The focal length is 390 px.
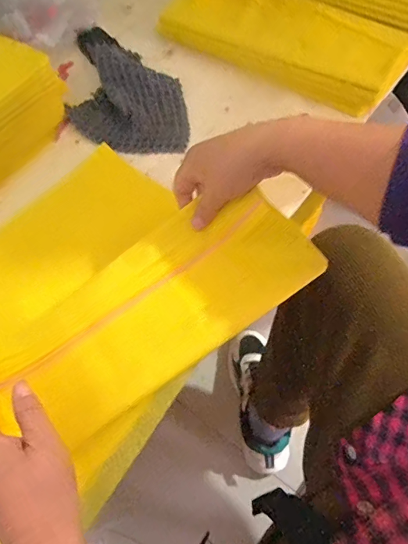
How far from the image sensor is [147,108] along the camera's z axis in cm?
57.8

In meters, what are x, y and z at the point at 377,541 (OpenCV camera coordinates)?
(0.089, 0.139, 0.203)

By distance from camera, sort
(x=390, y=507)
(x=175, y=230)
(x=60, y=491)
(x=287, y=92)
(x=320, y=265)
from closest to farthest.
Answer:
(x=390, y=507), (x=60, y=491), (x=320, y=265), (x=175, y=230), (x=287, y=92)

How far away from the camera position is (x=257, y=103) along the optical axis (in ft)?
1.90

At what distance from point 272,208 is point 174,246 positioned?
105mm

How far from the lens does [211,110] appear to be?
0.58m

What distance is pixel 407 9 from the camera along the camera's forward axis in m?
0.56

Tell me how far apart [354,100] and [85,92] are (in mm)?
396

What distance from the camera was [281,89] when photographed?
0.58 metres

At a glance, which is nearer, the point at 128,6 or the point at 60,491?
the point at 60,491

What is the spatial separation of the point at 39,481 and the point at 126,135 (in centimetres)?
44.4

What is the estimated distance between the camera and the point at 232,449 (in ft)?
2.47

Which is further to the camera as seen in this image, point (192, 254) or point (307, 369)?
point (307, 369)

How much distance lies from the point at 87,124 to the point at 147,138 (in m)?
0.09

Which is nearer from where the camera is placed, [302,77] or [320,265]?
[320,265]

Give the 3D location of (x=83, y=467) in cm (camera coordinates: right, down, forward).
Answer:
(-10.3, 16.8, 33.8)

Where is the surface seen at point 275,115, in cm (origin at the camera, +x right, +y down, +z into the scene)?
(10.4, -22.7, 57.0)

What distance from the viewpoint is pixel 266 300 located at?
1.184 feet

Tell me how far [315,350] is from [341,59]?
39.3 centimetres

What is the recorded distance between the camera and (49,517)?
26.6cm

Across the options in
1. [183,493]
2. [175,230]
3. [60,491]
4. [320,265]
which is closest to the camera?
[60,491]

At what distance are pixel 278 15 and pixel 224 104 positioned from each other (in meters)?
0.15

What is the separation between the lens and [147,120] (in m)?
0.57
